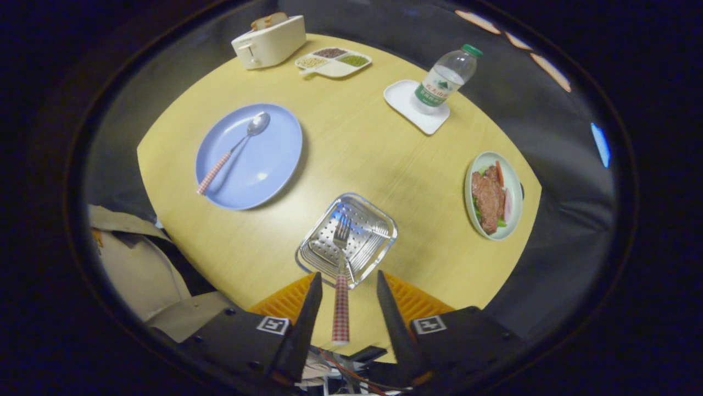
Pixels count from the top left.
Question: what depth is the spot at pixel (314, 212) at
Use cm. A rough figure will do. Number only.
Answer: 28

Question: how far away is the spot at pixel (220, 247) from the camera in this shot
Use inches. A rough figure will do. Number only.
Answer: 10

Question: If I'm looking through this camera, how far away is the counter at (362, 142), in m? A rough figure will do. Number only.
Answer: 0.30

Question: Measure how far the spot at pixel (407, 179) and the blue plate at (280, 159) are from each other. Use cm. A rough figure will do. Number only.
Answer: 22

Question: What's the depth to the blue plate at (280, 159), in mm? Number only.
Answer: 272

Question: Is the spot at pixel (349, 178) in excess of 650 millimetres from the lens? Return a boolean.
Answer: false

